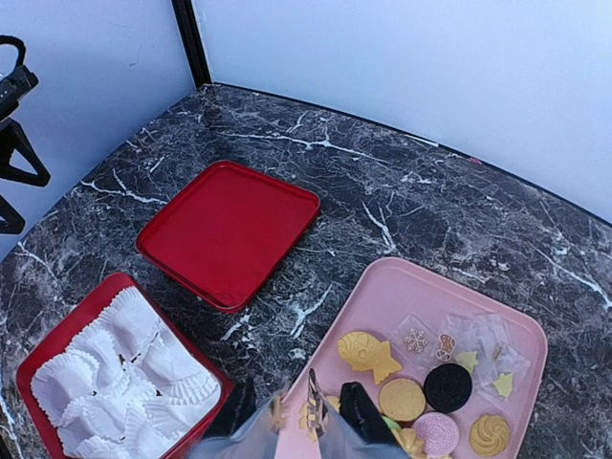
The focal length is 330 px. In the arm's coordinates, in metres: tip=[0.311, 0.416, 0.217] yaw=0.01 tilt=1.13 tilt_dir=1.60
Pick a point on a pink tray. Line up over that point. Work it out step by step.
Pink tray: pixel (394, 289)
Where the gripper would land: (312, 433)
Gap right in the image ≈ 0.089 m
Gap up in the image ≈ 0.140 m
Image right, in the arm's axes = (cos(yaw), sin(yaw)) = (cos(0.01), sin(0.01)) = (1.000, 0.010)
Image up, in the arm's axes = (-sin(yaw), cos(yaw)) = (-0.010, 1.000)
Move = gap right × image right + gap up × image up = 0.089 × (1.000, 0.010) + 0.140 × (-0.010, 1.000) = (0.088, 0.141) m
New position = tip + move = (0.311, 0.416) + (0.088, 0.141) = (0.399, 0.557) m
Length of the move = √(0.088² + 0.141²) = 0.166 m
Lined up already (within 0.02 m)? 0.166 ≥ 0.02, so no
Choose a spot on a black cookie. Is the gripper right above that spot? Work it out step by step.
Black cookie: pixel (447, 387)
Where the gripper would land: (312, 433)
Gap right in the image ≈ 0.122 m
Gap up in the image ≈ 0.029 m
Image right, in the arm's axes = (cos(yaw), sin(yaw)) = (cos(0.01), sin(0.01)) = (1.000, 0.010)
Image up, in the arm's axes = (-sin(yaw), cos(yaw)) = (-0.010, 1.000)
Move = gap right × image right + gap up × image up = 0.122 × (1.000, 0.010) + 0.029 × (-0.010, 1.000) = (0.122, 0.030) m
New position = tip + move = (0.311, 0.416) + (0.122, 0.030) = (0.433, 0.446) m
Length of the move = √(0.122² + 0.030²) = 0.126 m
Lined up (within 0.02 m)? 0.126 ≥ 0.02, so no
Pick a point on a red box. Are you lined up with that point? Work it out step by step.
Red box: pixel (54, 344)
Where the gripper would land: (312, 433)
Gap right in the image ≈ -0.273 m
Gap up in the image ≈ 0.057 m
Image right, in the arm's axes = (cos(yaw), sin(yaw)) = (cos(0.01), sin(0.01)) = (1.000, 0.010)
Image up, in the arm's axes = (-sin(yaw), cos(yaw)) = (-0.010, 1.000)
Move = gap right × image right + gap up × image up = -0.273 × (1.000, 0.010) + 0.057 × (-0.010, 1.000) = (-0.274, 0.054) m
New position = tip + move = (0.311, 0.416) + (-0.274, 0.054) = (0.037, 0.470) m
Length of the move = √((-0.274)² + 0.054²) = 0.279 m
Lined up (within 0.02 m)? 0.279 ≥ 0.02, so no
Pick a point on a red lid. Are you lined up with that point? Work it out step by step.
Red lid: pixel (220, 238)
Where the gripper would land: (312, 433)
Gap right in the image ≈ -0.106 m
Gap up in the image ≈ 0.219 m
Image right, in the arm's axes = (cos(yaw), sin(yaw)) = (cos(0.01), sin(0.01)) = (1.000, 0.010)
Image up, in the arm's axes = (-sin(yaw), cos(yaw)) = (-0.010, 1.000)
Move = gap right × image right + gap up × image up = -0.106 × (1.000, 0.010) + 0.219 × (-0.010, 1.000) = (-0.108, 0.218) m
New position = tip + move = (0.311, 0.416) + (-0.108, 0.218) = (0.203, 0.634) m
Length of the move = √((-0.108)² + 0.218²) = 0.243 m
Lined up (within 0.02 m)? 0.243 ≥ 0.02, so no
